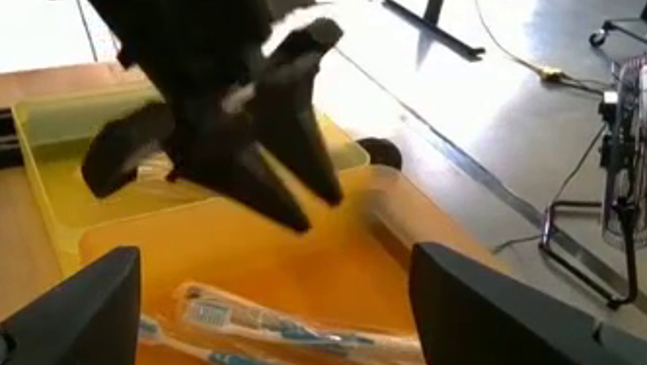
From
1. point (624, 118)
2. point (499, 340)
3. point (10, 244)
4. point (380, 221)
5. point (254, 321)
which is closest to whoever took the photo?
point (499, 340)

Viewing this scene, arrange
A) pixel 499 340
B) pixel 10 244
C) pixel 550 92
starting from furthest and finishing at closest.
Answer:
pixel 550 92 → pixel 10 244 → pixel 499 340

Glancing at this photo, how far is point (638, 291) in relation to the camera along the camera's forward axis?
6.128ft

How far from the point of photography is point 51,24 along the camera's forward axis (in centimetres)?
262.4

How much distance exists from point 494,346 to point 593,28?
155.44 inches

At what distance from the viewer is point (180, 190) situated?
533 mm

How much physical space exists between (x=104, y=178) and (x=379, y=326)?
237 millimetres

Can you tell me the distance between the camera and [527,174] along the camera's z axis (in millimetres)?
2290

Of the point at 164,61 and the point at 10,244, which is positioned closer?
the point at 164,61

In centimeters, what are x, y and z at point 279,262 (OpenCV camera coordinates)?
(-3.6, 6.1, 48.9)

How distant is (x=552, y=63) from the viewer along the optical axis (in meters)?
3.159

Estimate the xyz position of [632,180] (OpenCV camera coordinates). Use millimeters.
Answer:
(781, -7, 1757)

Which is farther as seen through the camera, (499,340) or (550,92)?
(550,92)

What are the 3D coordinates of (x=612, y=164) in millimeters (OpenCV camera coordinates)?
(759, -49, 1815)

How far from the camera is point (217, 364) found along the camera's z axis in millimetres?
399

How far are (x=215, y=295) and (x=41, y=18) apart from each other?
104.89 inches

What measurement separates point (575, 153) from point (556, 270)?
732mm

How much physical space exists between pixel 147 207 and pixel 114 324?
44.4 cm

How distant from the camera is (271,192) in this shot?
1.082 ft

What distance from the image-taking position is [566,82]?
298.3 cm

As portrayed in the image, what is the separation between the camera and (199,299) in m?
0.425

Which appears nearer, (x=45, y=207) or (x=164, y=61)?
(x=164, y=61)

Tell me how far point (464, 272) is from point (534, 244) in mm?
1974
